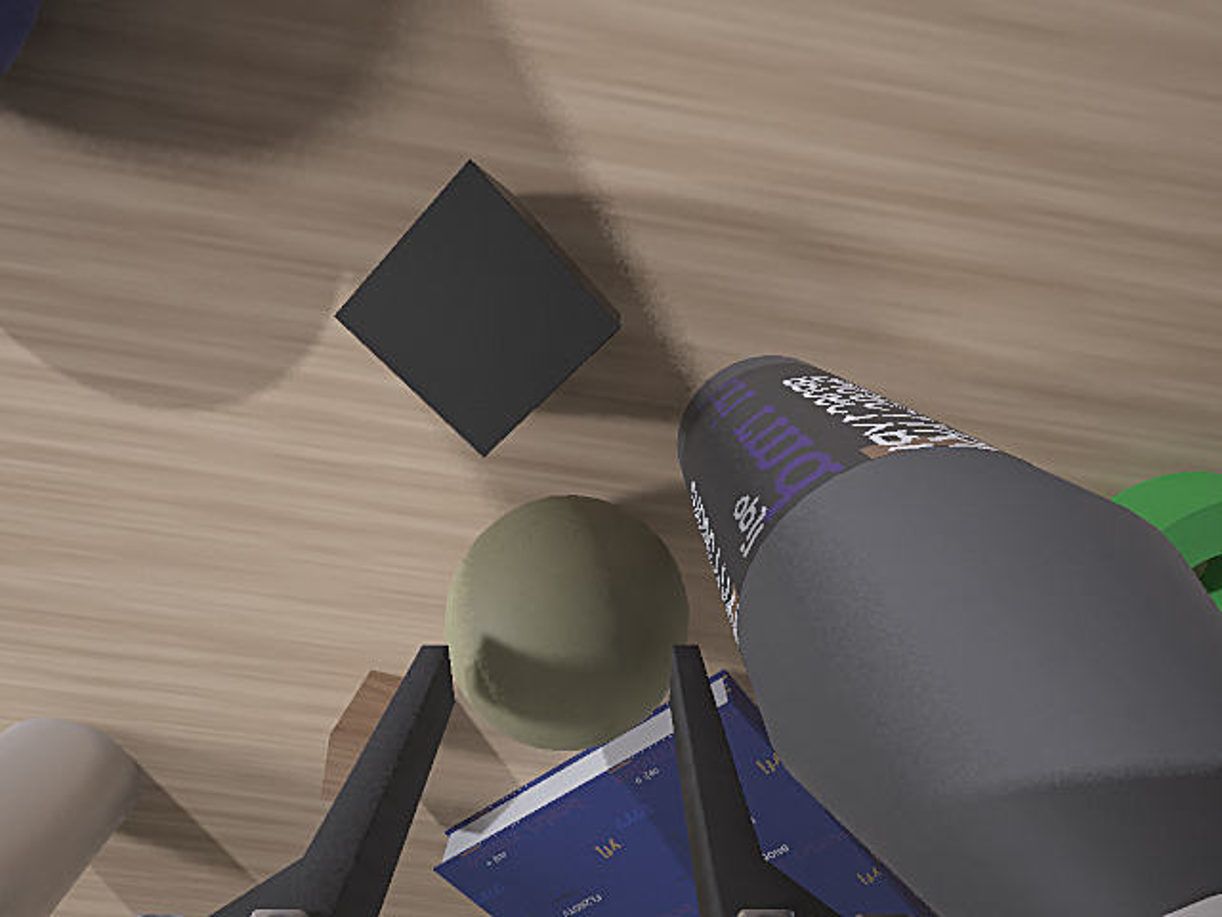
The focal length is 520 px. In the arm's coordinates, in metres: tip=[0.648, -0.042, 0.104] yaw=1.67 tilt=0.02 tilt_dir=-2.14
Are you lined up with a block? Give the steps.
Block: pixel (480, 310)
Spot straight below the gripper: (580, 538)
Error right in the picture ≈ -0.018 m
Error up in the picture ≈ 0.076 m
Picture right, in the arm's axes = (cos(yaw), sin(yaw)) = (cos(1.67), sin(1.67)) = (-0.099, 0.995)
Picture up, in the arm's axes = (-sin(yaw), cos(yaw)) = (-0.995, -0.099)
Move = error right · picture right + error up · picture up = -0.018 · (-0.099, 0.995) + 0.076 · (-0.995, -0.099) = (-0.074, -0.025) m
Target = tip + move = (0.648, -0.042) + (-0.074, -0.025) = (0.574, -0.067) m
Length of the move = √((-0.074)² + (-0.025)²) = 0.078 m
Lined up (within 0.02 m)? 0.078 ≥ 0.02, so no
